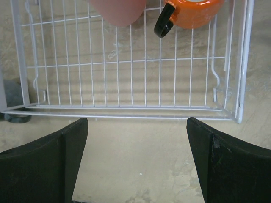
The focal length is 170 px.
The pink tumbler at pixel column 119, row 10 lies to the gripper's left.
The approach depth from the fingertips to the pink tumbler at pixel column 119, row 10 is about 6.7 in.
